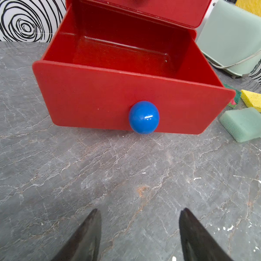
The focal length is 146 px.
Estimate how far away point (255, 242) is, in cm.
20.3
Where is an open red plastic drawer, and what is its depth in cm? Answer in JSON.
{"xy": [135, 95], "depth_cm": 13.7}
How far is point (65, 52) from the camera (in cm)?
17.1
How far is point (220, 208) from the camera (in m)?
0.221
